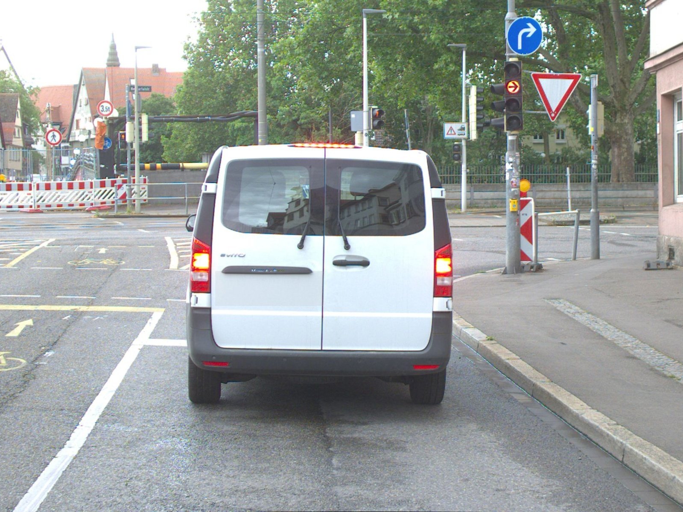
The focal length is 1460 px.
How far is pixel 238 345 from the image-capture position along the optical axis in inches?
382

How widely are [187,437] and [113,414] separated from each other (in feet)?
3.48

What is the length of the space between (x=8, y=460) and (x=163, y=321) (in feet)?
25.8

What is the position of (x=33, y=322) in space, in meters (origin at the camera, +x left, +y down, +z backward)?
(3.39, 0.73, -16.10)

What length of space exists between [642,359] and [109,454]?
234 inches

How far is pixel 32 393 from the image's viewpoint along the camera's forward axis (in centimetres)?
1139

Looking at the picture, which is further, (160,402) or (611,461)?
(160,402)

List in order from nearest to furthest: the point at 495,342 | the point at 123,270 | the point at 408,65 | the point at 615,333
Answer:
the point at 495,342 < the point at 615,333 < the point at 123,270 < the point at 408,65

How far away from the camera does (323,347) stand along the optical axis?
969 cm

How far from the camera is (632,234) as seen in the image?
33.2 m

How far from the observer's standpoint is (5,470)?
8279 millimetres

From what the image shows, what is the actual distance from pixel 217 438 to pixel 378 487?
5.88ft

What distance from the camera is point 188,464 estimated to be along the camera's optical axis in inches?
338

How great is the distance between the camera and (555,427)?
33.2 feet

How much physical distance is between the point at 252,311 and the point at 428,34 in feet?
155

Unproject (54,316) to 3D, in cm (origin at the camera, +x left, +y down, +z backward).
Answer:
(328, 69, -1680)

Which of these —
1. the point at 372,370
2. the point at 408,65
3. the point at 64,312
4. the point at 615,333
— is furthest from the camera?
the point at 408,65

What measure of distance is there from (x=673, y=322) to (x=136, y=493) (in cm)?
988

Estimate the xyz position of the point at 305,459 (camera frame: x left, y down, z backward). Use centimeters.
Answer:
(22, 124, -895)

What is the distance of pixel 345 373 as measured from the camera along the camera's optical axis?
9657 mm

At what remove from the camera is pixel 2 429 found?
964 centimetres

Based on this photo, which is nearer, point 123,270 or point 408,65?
point 123,270
